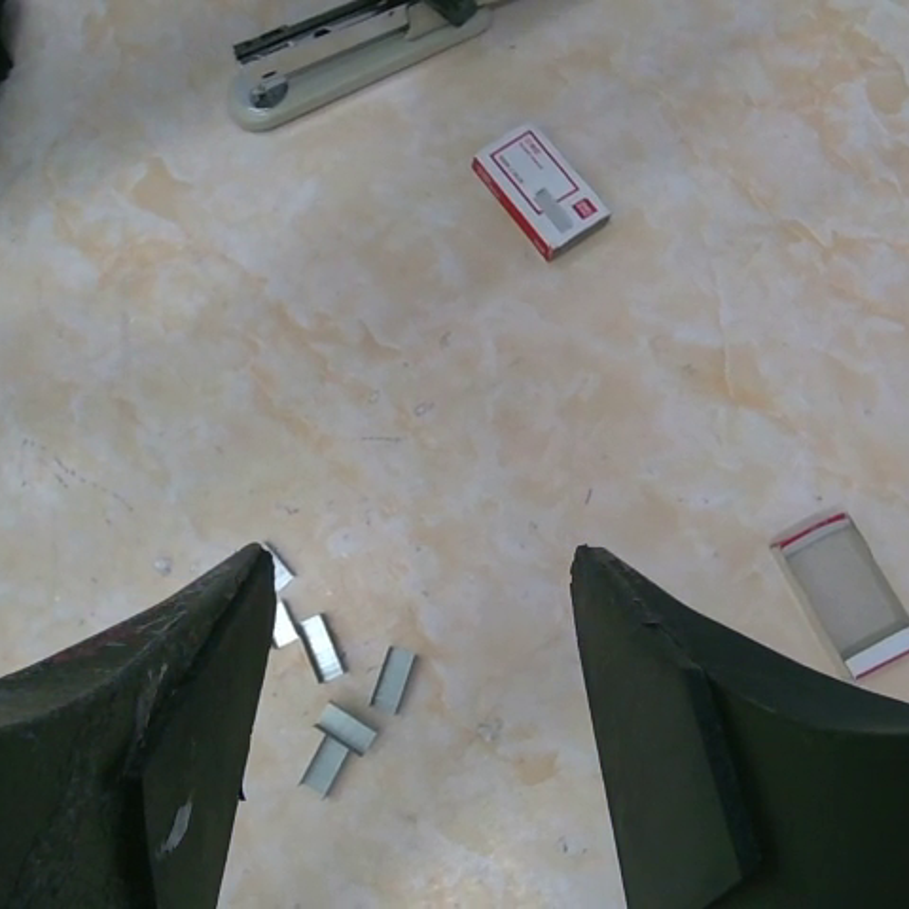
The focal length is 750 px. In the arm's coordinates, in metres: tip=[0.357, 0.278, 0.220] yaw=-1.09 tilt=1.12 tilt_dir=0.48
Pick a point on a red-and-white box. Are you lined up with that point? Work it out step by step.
Red-and-white box: pixel (525, 169)
Going straight down, the gripper lands at: (431, 612)
Gap right in the image ≈ 0.045 m
Gap up in the image ≈ 0.223 m
Image right, in the arm's axes = (cos(yaw), sin(yaw)) = (cos(-1.09), sin(-1.09)) = (0.462, -0.887)
Image up, in the arm's axes = (-sin(yaw), cos(yaw)) = (0.887, 0.462)
Move = gap right · image right + gap up · image up = 0.045 · (0.462, -0.887) + 0.223 · (0.887, 0.462) = (0.219, 0.063) m
Goal = tip + move = (0.357, 0.278) + (0.219, 0.063) = (0.576, 0.341) m
Length of the move = √(0.219² + 0.063²) = 0.228 m
Lined up (within 0.02 m)? 0.228 ≥ 0.02, so no
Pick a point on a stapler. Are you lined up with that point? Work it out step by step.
Stapler: pixel (305, 65)
Going straight down, the gripper lands at: (431, 612)
Gap right in the image ≈ -0.072 m
Gap up in the image ≈ 0.289 m
Image right, in the arm's axes = (cos(yaw), sin(yaw)) = (cos(-1.09), sin(-1.09)) = (0.462, -0.887)
Image up, in the arm's axes = (-sin(yaw), cos(yaw)) = (0.887, 0.462)
Move = gap right · image right + gap up · image up = -0.072 · (0.462, -0.887) + 0.289 · (0.887, 0.462) = (0.223, 0.197) m
Goal = tip + move = (0.357, 0.278) + (0.223, 0.197) = (0.580, 0.475) m
Length of the move = √(0.223² + 0.197²) = 0.298 m
Lined up (within 0.02 m)? 0.298 ≥ 0.02, so no
